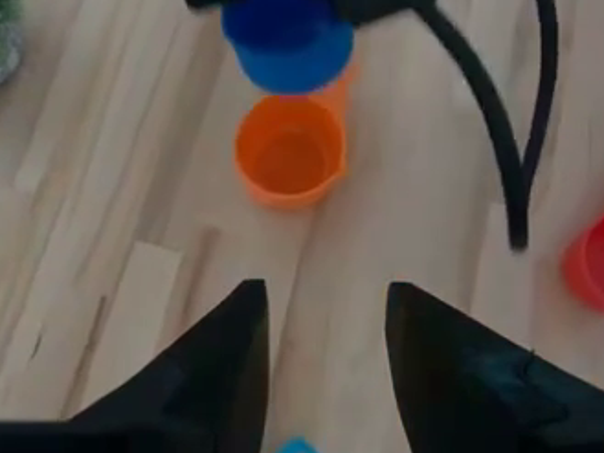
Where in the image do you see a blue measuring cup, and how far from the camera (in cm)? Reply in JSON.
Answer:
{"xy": [289, 39], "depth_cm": 31.5}

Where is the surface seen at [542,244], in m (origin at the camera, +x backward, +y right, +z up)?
(-0.486, 0.194, -0.015)

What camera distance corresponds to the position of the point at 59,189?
496 mm

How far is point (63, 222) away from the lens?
0.49 m

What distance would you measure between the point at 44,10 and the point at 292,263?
33.1 cm

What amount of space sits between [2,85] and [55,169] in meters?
0.10

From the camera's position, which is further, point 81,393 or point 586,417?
point 81,393

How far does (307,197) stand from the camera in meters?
0.46

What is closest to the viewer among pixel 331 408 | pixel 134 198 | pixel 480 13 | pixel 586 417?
pixel 586 417

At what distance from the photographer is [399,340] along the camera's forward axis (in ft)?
0.33

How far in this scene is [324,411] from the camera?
0.46 meters

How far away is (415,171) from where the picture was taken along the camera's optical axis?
19.69 inches

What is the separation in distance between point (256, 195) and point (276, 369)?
137mm

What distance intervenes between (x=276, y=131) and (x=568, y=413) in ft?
1.45

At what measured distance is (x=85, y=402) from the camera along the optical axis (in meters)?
0.46

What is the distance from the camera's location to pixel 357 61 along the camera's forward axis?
524 mm

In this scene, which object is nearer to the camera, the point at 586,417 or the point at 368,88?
the point at 586,417

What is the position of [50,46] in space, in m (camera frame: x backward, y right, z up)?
(-0.528, -0.229, 0.164)
